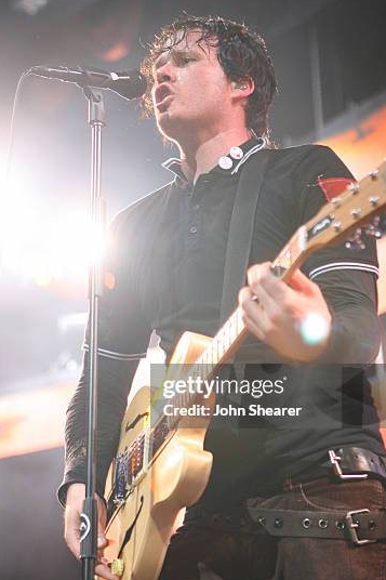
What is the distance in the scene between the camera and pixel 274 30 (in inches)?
130

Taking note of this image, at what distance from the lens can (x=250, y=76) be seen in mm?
2155

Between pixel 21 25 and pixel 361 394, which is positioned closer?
pixel 361 394

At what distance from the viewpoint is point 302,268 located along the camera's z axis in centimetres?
159

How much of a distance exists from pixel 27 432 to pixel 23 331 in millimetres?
524

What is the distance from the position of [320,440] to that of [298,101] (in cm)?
200

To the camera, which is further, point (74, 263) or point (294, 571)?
point (74, 263)

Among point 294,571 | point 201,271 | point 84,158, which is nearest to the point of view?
point 294,571

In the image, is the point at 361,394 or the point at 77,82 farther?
the point at 77,82

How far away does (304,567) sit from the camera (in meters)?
1.42

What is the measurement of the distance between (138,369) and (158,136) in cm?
89

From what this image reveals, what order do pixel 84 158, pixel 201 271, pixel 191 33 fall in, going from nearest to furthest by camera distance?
pixel 201 271 < pixel 191 33 < pixel 84 158

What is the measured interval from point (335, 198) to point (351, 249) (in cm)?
17

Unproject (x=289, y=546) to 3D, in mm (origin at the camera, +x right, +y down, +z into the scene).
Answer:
(184, 490, 1442)

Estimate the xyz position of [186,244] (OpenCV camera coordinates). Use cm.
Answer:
(-2, -11, 182)

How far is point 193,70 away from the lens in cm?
202

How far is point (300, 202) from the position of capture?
1.69 m

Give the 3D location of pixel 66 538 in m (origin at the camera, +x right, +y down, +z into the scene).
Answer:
(-0.29, 0.57, 1.73)

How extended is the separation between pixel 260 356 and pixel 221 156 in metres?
0.61

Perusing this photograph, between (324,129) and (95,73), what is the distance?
157 cm

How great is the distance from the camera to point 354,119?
10.2ft

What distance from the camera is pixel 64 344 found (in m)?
3.84

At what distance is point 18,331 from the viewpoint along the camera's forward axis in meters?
3.91
